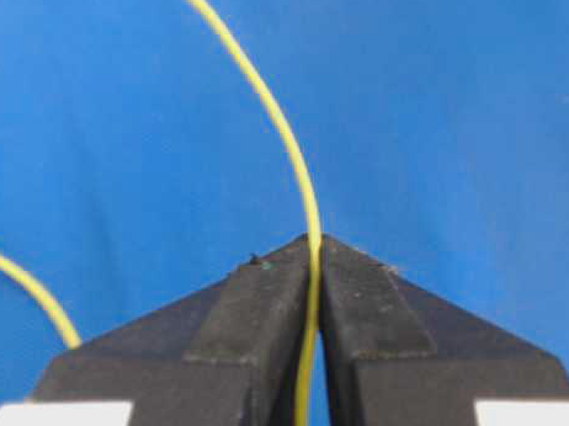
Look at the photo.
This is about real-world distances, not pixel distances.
spatial distance the point at <234, 26> to the point at <429, 139>: 3 in
spatial distance the point at <31, 277> to the point at <227, 133>: 3 in
spatial distance the point at <243, 11> to the point at <485, 388>: 8 in
closer: the point at <429, 139> or the point at <411, 344>: the point at <411, 344>
the point at <234, 26> distance to camera: 10 in
camera-to-point at <485, 388> distance: 3 in
